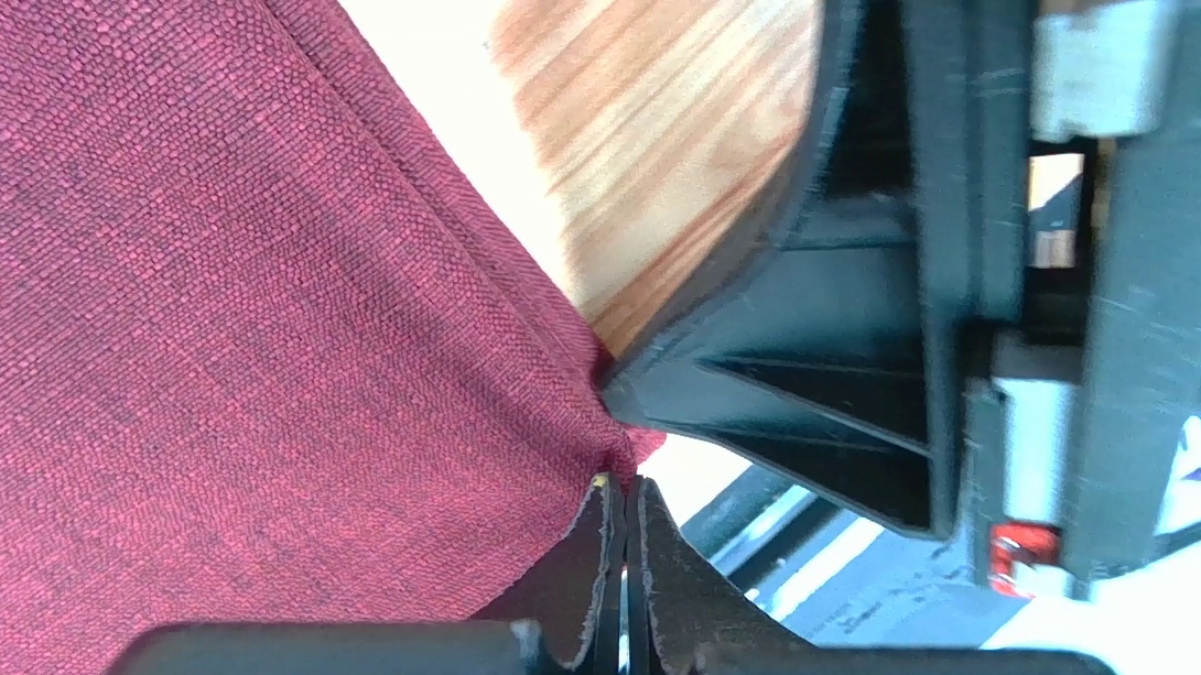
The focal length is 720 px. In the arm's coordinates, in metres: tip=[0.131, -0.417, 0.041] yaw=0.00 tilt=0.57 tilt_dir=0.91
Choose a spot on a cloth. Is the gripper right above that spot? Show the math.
Cloth: at (264, 422)
Where the gripper would land: (579, 428)
Offset right in the image ≈ -0.069 m
Offset up in the image ≈ 0.013 m
Image right, in the arm's axes = (cos(yaw), sin(yaw)) = (cos(0.00), sin(0.00)) = (1.000, 0.000)
Image up, in the arm's axes = (-sin(yaw), cos(yaw)) = (0.000, 1.000)
Move = offset right * image right + offset up * image up = -0.069 * (1.000, 0.000) + 0.013 * (0.000, 1.000) = (-0.069, 0.013) m
Goal = tip + move = (0.131, -0.417) + (-0.069, 0.013) = (0.062, -0.404) m
Length of the move = sqrt((-0.069)^2 + 0.013^2) = 0.070 m
Lined up (within 0.02 m)? 0.070 >= 0.02, so no
